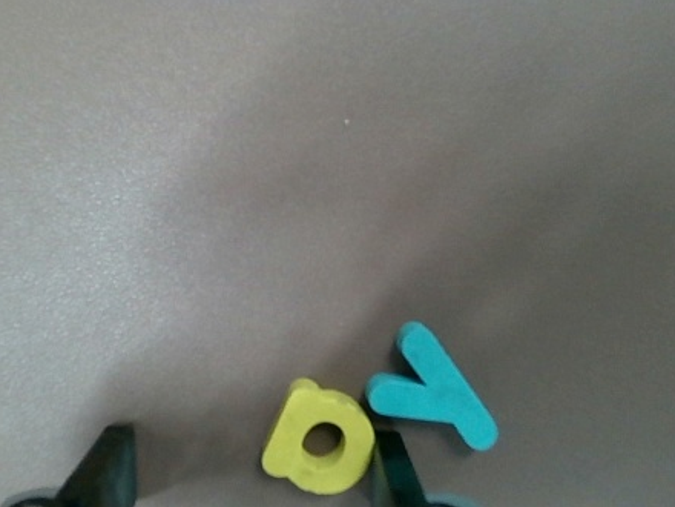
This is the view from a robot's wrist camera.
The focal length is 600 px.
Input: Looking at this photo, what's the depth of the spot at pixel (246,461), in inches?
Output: The depth is 6.1in.
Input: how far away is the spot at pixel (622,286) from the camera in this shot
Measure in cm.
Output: Roughly 15.5cm.
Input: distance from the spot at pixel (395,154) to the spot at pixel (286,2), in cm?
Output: They're about 4.6cm apart.
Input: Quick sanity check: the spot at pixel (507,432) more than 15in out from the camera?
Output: nope
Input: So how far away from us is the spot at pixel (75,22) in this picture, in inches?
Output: It's roughly 5.6in from the lens.
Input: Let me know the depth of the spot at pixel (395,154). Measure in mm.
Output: Depth: 149mm.
